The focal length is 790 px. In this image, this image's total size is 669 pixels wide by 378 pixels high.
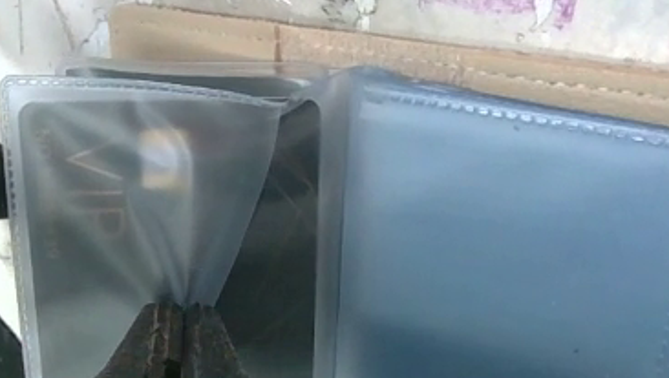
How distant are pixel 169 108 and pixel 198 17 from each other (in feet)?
0.144

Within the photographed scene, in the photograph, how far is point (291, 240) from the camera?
0.145 m

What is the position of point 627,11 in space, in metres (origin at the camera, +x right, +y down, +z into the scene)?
(0.039, -0.024, 0.114)

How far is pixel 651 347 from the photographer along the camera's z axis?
0.116 m

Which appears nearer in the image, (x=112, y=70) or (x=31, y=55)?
(x=112, y=70)

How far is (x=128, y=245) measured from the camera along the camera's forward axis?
14.2 cm

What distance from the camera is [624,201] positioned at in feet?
0.375

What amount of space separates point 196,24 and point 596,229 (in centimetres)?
9.8

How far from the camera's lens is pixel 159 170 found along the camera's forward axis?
139mm

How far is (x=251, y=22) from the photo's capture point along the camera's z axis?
0.163m

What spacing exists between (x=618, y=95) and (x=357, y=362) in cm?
6.6

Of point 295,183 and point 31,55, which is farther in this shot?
point 31,55

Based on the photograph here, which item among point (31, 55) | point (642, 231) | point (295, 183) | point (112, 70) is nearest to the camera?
point (642, 231)

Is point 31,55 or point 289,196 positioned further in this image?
point 31,55

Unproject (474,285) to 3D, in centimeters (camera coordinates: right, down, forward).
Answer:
(2.2, 1.6, 13.0)

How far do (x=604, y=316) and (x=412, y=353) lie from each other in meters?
0.035

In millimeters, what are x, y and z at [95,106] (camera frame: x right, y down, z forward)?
(-42, -14, 135)

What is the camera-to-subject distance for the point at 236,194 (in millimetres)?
141

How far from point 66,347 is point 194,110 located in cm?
5.3

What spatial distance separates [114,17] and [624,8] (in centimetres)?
12.6

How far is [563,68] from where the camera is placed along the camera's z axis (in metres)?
0.122

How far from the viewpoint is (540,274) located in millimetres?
124

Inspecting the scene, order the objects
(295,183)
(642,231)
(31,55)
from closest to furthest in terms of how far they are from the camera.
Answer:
1. (642,231)
2. (295,183)
3. (31,55)
